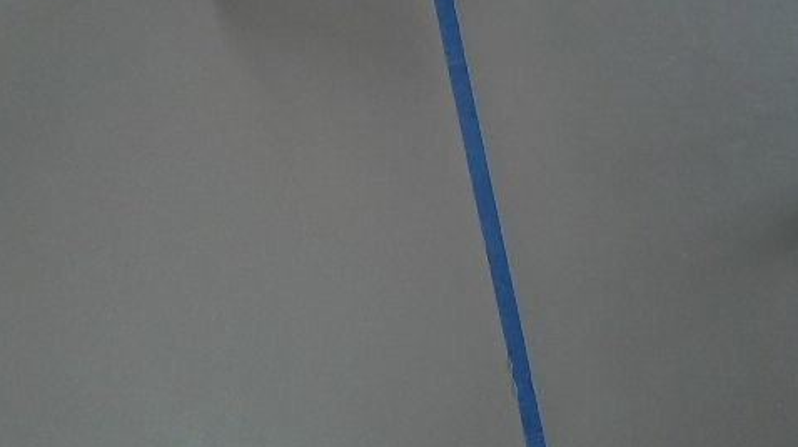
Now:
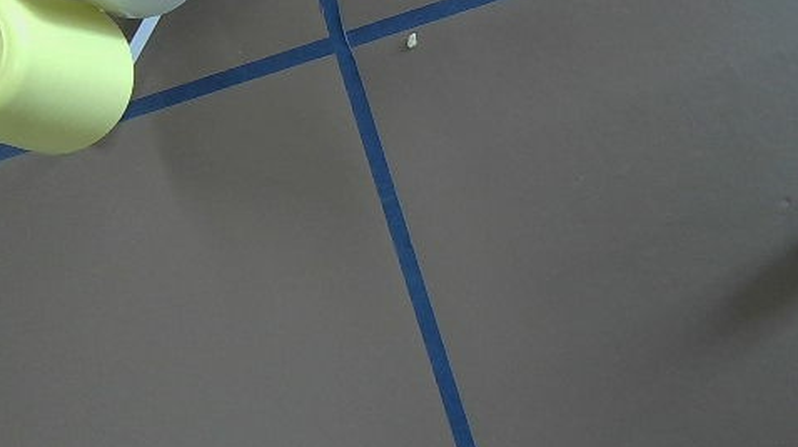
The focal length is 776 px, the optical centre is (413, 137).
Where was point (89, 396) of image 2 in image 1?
[118, 241]
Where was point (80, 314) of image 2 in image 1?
[114, 154]
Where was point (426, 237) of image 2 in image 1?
[493, 107]
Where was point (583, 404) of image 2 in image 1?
[642, 298]
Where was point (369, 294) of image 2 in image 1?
[426, 162]
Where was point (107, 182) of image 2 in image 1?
[151, 15]
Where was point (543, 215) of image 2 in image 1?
[624, 95]
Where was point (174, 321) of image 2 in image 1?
[214, 171]
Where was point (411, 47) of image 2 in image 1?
out of view
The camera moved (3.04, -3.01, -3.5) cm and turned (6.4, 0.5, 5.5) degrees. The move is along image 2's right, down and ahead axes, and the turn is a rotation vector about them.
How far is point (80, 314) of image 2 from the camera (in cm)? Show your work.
Match in image 1: (114, 154)
Lens distortion: small
With the camera's turn undone = (114, 154) rotated by (-6.4, -0.5, -5.5) degrees = (110, 271)
Shift in y = 271 - 314 = -43 px
Pixels from centre = 271 - 137 = 134 px
Depth = (focal length * move down - pixels from centre * move ahead) / shift = (776 * (-3.01) - 134 * (-3.5)) / (-43) = (-2335.76 - (-469)) / (-43) = -1866.76 / (-43) = 43.4 cm
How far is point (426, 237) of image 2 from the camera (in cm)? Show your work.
Match in image 1: (493, 107)
Lens distortion: small
With the camera's turn undone = (493, 107) rotated by (-6.4, -0.5, -5.5) degrees = (487, 186)
Shift in x = 487 - 426 = 61 px
Pixels from centre = 487 - 413 = 74 px
Depth = (focal length * move right - pixels from centre * move ahead) / shift = (776 * 3.04 - 74 * (-3.5)) / 61 = (2359.04 - (-259)) / 61 = 2618.04 / 61 = 42.9 cm
